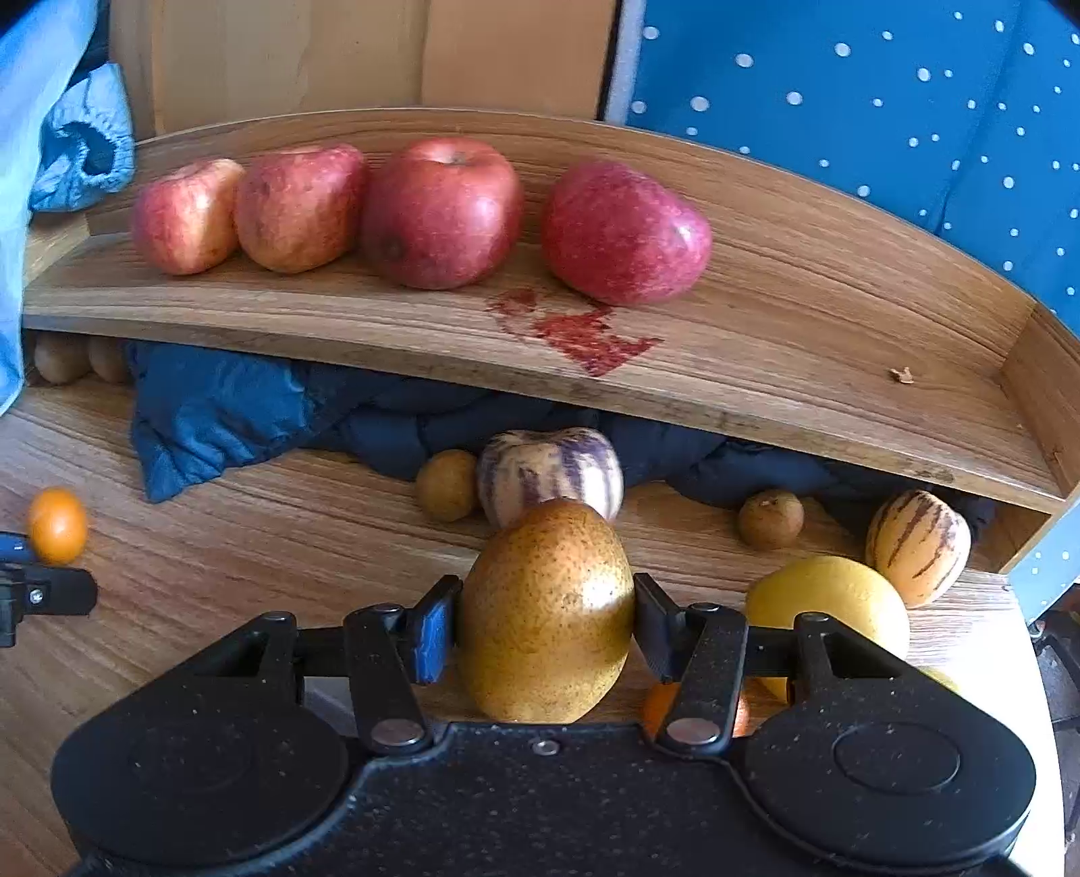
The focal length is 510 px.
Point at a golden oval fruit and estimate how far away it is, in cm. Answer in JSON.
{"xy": [545, 607], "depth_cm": 11.2}
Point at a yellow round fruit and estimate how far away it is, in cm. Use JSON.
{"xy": [845, 589], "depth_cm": 13.8}
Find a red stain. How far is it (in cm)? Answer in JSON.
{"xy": [582, 339], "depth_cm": 18.3}
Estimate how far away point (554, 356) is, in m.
0.17
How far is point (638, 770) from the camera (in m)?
0.05
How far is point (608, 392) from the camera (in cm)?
17.0
